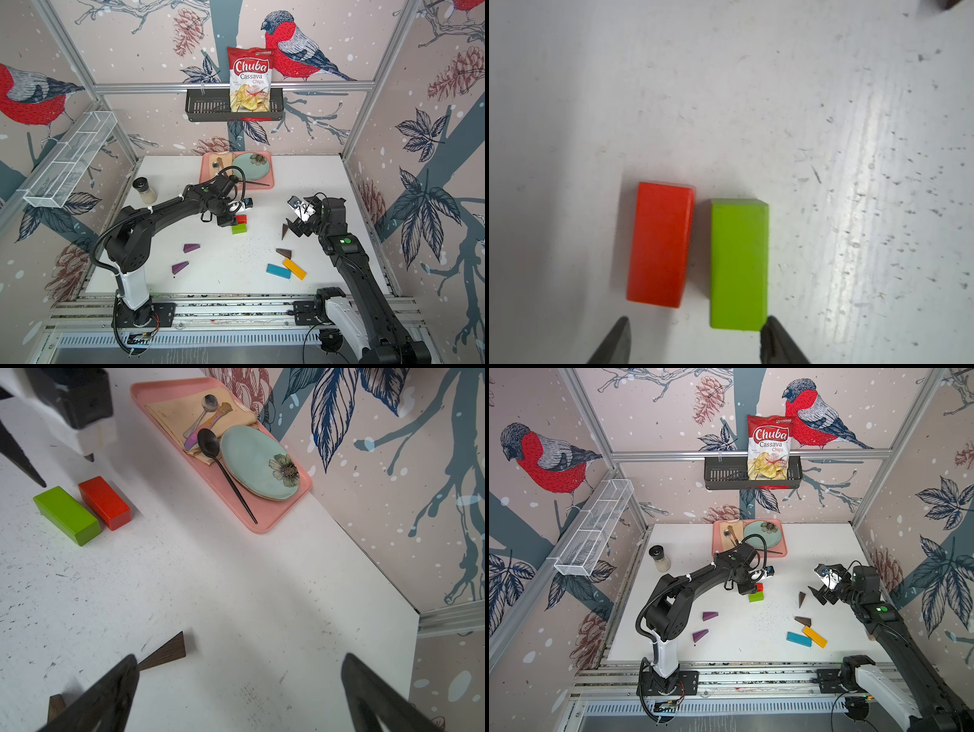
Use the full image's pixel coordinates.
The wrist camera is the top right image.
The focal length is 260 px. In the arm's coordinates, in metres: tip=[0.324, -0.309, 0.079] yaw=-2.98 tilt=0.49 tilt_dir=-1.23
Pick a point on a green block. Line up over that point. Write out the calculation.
Green block: at (739, 263)
Going straight down, the gripper lands at: (705, 268)
Error right in the image ≈ 0.019 m
Error up in the image ≈ 0.011 m
Image right, in the arm's axes = (cos(yaw), sin(yaw)) = (cos(-2.98), sin(-2.98)) = (-0.987, -0.161)
Image up, in the arm's axes = (-sin(yaw), cos(yaw)) = (0.161, -0.987)
Move = error right × image right + error up × image up = 0.019 × (-0.987, -0.161) + 0.011 × (0.161, -0.987) = (-0.017, -0.014) m
New position = tip + move = (0.324, -0.309) + (-0.017, -0.014) = (0.307, -0.323) m
Length of the move = √((-0.017)² + (-0.014)²) = 0.022 m
Lined up before moving (within 0.02 m)? 0.022 ≥ 0.02, so no
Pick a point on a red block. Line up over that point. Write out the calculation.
Red block: at (659, 245)
Going straight down, the gripper lands at: (705, 268)
Error right in the image ≈ -0.022 m
Error up in the image ≈ 0.020 m
Image right, in the arm's axes = (cos(yaw), sin(yaw)) = (cos(-2.98), sin(-2.98)) = (-0.987, -0.161)
Image up, in the arm's axes = (-sin(yaw), cos(yaw)) = (0.161, -0.987)
Move = error right × image right + error up × image up = -0.022 × (-0.987, -0.161) + 0.020 × (0.161, -0.987) = (0.025, -0.016) m
New position = tip + move = (0.324, -0.309) + (0.025, -0.016) = (0.349, -0.325) m
Length of the move = √(0.025² + (-0.016)²) = 0.030 m
Lined up before moving (within 0.02 m)? 0.030 ≥ 0.02, so no
